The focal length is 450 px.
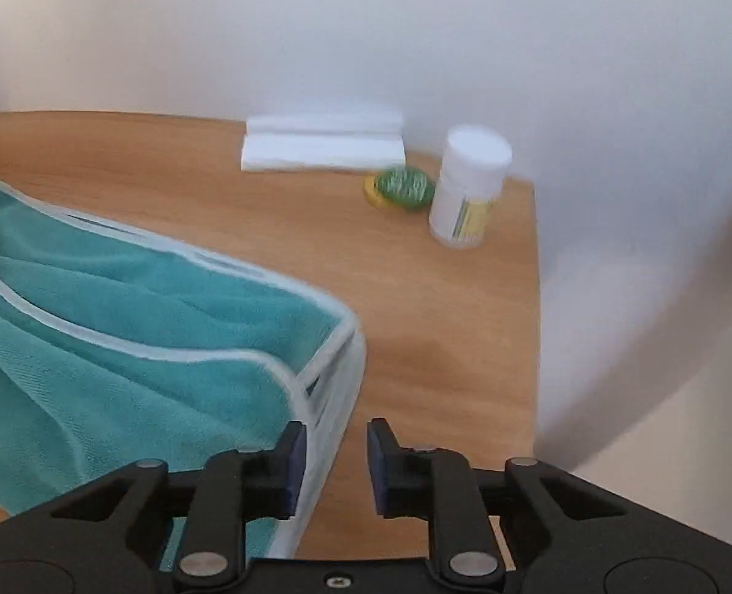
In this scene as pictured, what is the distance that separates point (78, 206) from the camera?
0.916ft

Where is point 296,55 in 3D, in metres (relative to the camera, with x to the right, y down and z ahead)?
(-0.052, -0.192, 0.320)

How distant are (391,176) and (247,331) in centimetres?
15.3

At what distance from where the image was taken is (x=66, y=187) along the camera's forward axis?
0.29 metres

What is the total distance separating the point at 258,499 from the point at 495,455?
0.501 ft

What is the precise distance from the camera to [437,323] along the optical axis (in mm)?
251

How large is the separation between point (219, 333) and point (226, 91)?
256 mm

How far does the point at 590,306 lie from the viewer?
0.37m

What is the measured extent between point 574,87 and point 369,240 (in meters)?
0.17

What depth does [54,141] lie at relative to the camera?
0.33 m

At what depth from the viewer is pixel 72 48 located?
0.35m

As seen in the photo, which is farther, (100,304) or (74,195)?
(74,195)

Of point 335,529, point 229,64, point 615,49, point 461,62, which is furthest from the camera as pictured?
point 229,64

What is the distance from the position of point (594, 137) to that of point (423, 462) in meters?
0.27

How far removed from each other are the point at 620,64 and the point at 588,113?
0.04 metres

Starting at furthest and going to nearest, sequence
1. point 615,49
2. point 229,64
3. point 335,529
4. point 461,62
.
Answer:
point 229,64, point 461,62, point 615,49, point 335,529

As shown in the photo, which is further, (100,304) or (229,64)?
(229,64)

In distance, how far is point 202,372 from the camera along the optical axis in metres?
0.20

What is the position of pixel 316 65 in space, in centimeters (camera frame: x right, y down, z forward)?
(-3.6, -18.1, 32.0)

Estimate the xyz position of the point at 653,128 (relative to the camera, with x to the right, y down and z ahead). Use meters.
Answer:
(0.191, -0.113, 0.239)

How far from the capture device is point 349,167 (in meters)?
0.32

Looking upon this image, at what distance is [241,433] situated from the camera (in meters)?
0.19

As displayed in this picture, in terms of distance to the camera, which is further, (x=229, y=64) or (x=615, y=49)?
(x=229, y=64)
